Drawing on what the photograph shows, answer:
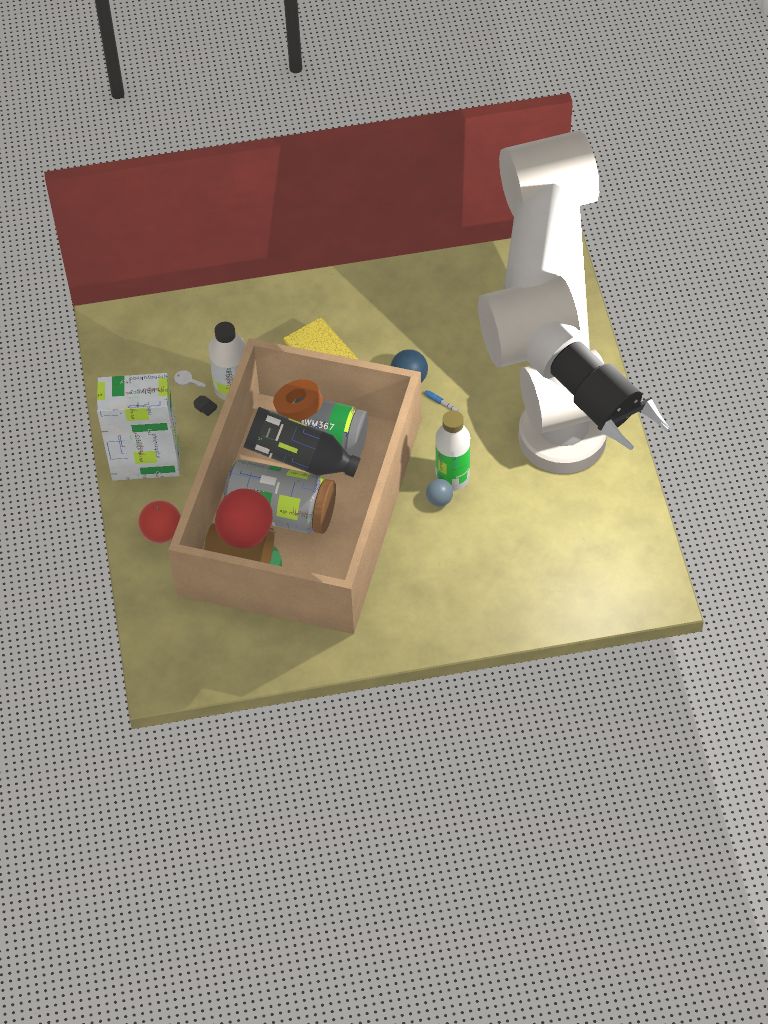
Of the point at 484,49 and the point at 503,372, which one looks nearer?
the point at 503,372

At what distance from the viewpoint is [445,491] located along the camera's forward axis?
3129 mm

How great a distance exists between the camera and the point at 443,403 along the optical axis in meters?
3.253

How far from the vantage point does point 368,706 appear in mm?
3760

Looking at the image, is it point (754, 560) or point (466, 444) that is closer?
point (466, 444)

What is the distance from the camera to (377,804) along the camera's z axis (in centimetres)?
365.5

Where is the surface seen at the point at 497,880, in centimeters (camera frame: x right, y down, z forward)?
(18.6, 60.5, 357.4)

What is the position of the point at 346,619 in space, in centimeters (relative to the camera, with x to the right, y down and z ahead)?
(-5.2, 14.9, 301.2)

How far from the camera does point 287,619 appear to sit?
3.056 metres

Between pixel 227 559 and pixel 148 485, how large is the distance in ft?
0.900

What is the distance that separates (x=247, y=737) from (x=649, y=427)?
976 millimetres

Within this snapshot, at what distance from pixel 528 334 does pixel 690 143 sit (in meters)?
1.822

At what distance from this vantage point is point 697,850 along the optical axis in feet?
11.798

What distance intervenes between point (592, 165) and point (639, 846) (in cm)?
125.7

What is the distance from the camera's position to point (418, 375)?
314.0 centimetres

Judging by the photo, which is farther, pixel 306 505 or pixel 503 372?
pixel 503 372

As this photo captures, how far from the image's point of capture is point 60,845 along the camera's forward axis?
3.626 meters
